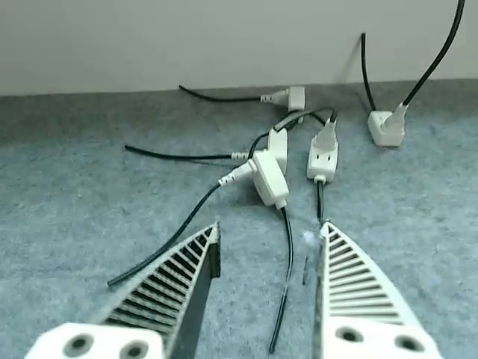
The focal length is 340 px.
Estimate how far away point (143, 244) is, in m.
0.35
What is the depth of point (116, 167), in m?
0.43
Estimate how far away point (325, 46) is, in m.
0.52
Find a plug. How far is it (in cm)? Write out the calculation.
Pixel: (385, 123)
Edge pixels: (368, 124), (404, 124)
Size in pixels = 404 - 368 = 36 px
True size ~ 4.8 cm
Distance = focal length * true size / size in pixels = 340 * 4.8 / 36 = 45.3 cm
